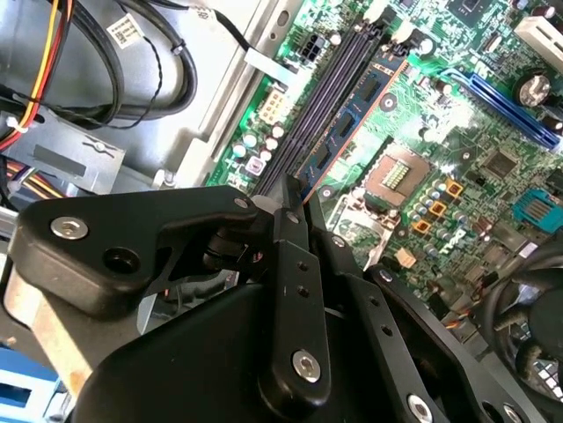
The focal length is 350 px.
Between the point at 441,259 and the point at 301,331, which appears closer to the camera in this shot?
the point at 301,331

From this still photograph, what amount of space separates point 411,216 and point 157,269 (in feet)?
0.730

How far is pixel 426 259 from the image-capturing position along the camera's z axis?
0.971ft

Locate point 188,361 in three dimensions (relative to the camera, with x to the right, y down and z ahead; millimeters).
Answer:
(-16, 27, 61)

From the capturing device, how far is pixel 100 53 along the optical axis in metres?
0.180

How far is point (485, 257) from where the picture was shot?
296mm

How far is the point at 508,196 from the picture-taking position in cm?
27.2

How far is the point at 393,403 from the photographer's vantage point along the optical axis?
0.207ft

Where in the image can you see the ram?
(352,110)

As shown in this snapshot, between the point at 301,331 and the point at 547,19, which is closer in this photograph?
the point at 301,331

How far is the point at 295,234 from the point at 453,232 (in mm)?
218

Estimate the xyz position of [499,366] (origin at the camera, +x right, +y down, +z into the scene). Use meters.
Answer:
(0.154, 0.109, 0.243)

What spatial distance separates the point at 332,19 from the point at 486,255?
0.748 ft

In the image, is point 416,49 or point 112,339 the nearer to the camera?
point 112,339

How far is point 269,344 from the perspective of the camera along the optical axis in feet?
0.217

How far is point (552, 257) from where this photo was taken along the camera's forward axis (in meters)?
0.228

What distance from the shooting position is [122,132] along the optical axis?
0.236 m

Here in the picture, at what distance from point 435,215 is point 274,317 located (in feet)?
0.780
